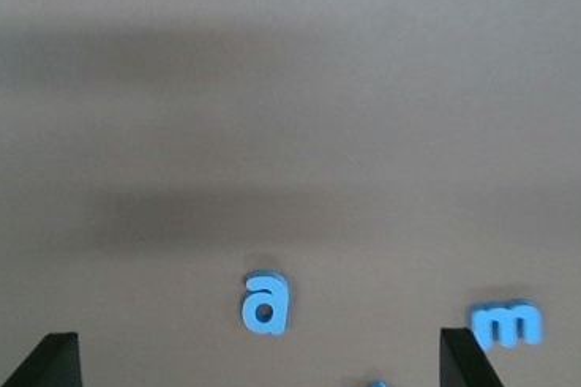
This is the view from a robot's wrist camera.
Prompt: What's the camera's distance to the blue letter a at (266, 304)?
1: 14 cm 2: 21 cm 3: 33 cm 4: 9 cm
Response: 3: 33 cm

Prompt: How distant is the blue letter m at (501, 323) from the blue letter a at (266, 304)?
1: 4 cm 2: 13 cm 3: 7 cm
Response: 2: 13 cm

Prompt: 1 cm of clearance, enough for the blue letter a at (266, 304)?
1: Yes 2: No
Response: 2: No

